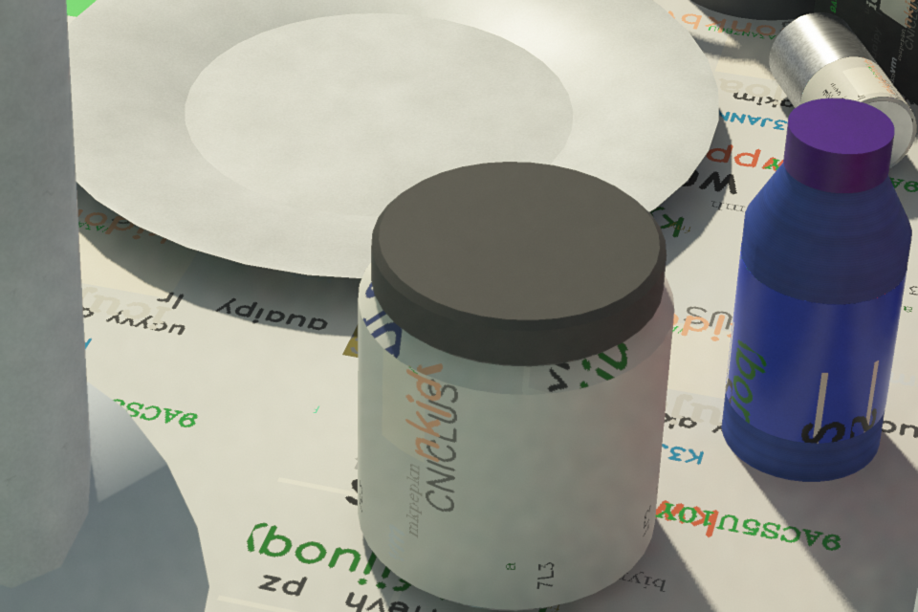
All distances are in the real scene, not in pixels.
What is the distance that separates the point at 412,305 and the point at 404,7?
0.338m

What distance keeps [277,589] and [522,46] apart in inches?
12.20

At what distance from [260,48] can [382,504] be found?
0.295 meters

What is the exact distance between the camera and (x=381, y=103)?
92.3 cm

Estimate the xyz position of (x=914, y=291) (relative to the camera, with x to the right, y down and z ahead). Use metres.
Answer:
(0.151, -0.005, 0.843)

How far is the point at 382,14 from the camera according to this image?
0.977 metres

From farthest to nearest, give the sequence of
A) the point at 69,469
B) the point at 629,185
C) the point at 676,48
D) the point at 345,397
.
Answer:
1. the point at 676,48
2. the point at 629,185
3. the point at 345,397
4. the point at 69,469

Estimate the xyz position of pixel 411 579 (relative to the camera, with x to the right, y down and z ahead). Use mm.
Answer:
(-13, 76, 710)

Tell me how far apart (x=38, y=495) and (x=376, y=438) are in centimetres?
21.0

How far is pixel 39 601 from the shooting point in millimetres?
506

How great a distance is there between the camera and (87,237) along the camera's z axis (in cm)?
85.6

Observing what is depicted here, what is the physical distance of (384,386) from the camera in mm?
681

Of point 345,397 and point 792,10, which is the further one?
point 792,10

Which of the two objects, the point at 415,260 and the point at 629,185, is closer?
the point at 415,260

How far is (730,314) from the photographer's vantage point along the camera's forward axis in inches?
32.68

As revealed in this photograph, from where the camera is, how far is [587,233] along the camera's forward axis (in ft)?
2.248

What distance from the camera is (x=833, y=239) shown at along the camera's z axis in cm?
71.5

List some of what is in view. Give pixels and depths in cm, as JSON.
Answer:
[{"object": "bottle", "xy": [819, 298], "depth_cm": 72.2}]
